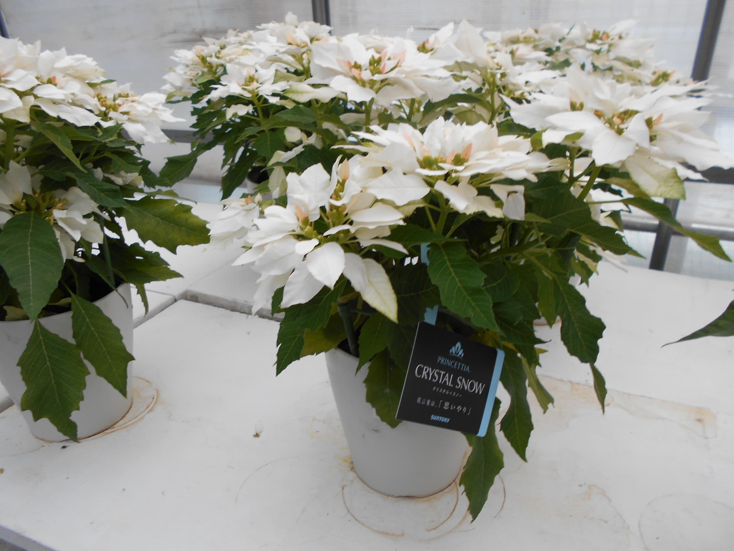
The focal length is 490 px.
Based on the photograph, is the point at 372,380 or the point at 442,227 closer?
the point at 442,227

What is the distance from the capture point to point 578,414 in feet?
2.81

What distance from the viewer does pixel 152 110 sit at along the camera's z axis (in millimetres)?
843

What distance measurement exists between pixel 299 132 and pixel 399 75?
0.97 ft

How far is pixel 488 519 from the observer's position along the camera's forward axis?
2.20 feet

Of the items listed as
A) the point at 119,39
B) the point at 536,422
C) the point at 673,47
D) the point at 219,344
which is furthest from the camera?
the point at 119,39

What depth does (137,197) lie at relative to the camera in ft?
6.77

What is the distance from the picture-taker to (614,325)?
3.64 feet

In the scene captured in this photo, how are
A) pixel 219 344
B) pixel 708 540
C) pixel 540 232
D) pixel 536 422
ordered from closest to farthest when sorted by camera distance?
pixel 540 232 < pixel 708 540 < pixel 536 422 < pixel 219 344

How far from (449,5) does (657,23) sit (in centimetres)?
66

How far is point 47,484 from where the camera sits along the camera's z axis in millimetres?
753

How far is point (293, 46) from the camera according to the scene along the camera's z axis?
2.53 feet

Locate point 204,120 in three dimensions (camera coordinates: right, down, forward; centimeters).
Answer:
(-33, -31, 100)

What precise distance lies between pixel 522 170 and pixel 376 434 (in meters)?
0.39

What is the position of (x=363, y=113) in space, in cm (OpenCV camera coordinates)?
(-1, -23, 69)

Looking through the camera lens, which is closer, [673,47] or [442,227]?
[442,227]

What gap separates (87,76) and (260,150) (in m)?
0.28

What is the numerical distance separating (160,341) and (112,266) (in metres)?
0.32

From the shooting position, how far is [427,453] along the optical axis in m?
0.64

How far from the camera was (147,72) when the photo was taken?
2350mm

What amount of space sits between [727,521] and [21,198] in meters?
1.05

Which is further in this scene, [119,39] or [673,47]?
[119,39]

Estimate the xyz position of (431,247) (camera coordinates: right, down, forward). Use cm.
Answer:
(6, -3, 47)
